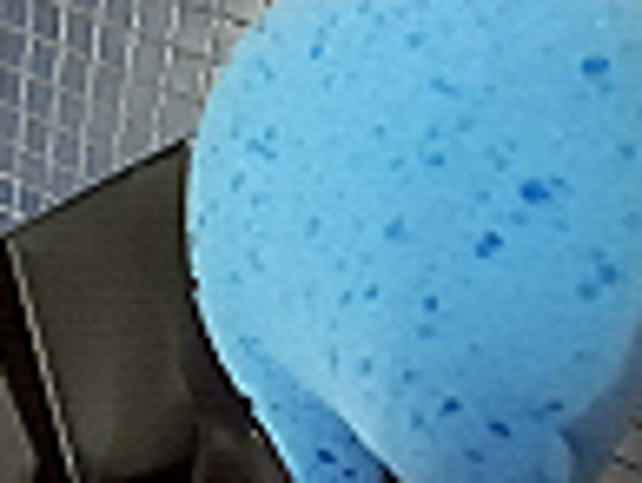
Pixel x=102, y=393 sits 51 cm from the camera.
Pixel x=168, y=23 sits 66 cm from the camera.
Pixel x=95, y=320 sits 50 cm from the camera.
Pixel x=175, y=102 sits 69 cm from the camera.
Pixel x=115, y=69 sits 71 cm from the camera.
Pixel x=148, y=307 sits 47 cm from the camera.
